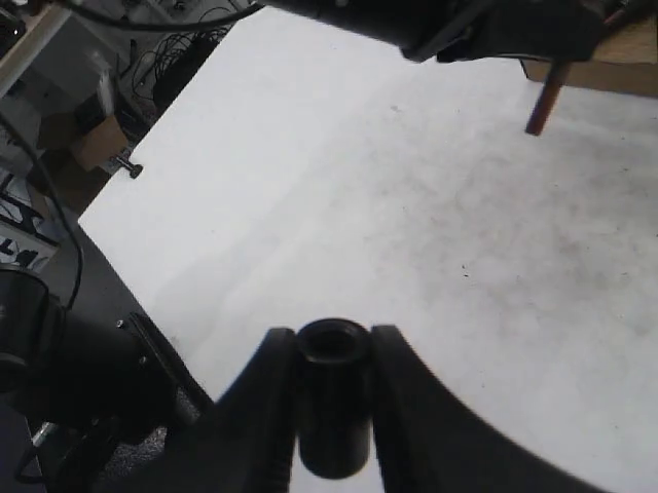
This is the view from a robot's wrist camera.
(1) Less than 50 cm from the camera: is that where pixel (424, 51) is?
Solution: Yes.
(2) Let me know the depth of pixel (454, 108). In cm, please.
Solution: Its depth is about 46.0 cm.
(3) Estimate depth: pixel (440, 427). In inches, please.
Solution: Roughly 3.0 in.
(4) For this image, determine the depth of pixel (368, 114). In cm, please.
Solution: Maybe 52.0 cm.
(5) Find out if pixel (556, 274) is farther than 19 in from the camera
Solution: No.
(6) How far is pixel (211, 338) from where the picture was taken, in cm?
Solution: Depth: 47.9 cm.
